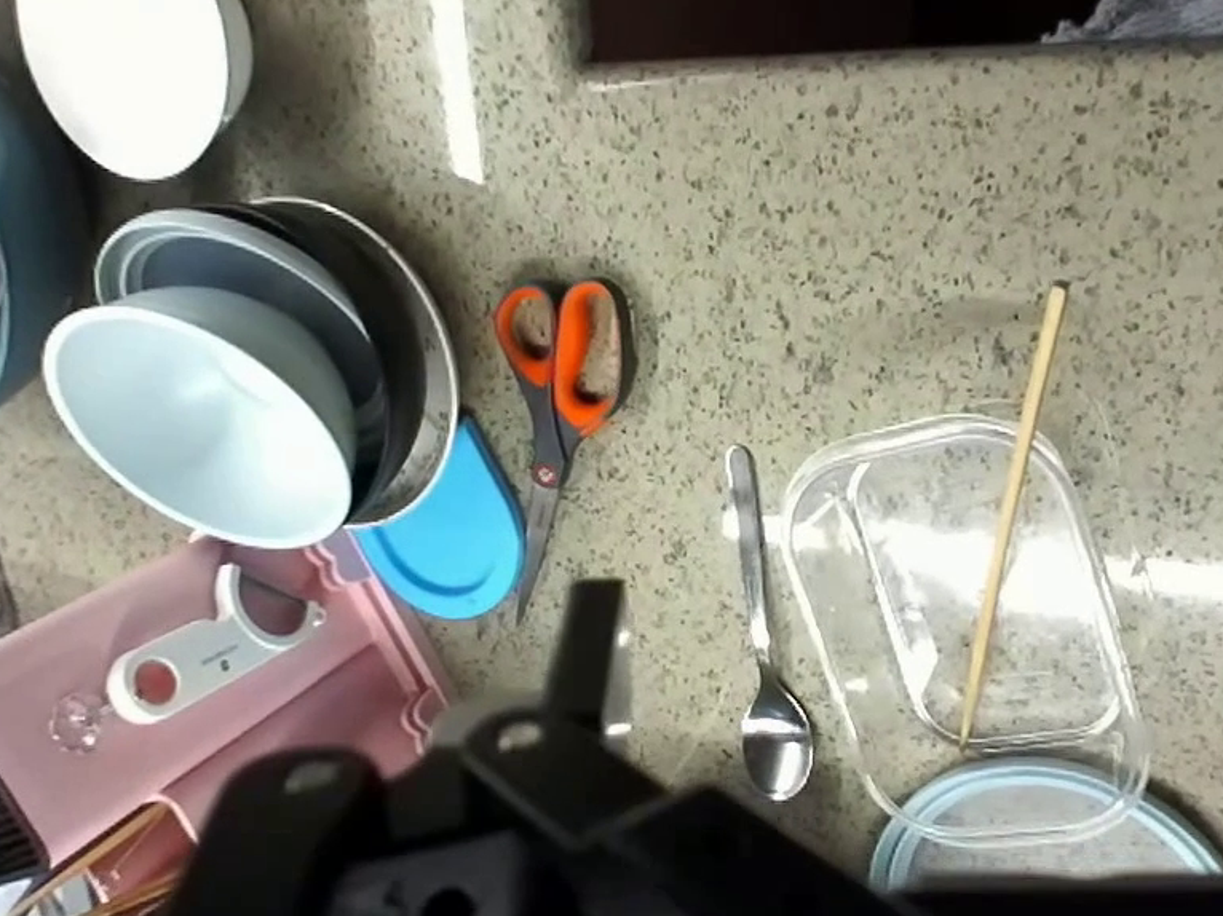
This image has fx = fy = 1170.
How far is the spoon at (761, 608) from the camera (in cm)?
60.8
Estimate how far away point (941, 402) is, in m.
0.524
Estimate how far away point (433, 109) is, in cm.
56.9
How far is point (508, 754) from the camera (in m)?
0.113
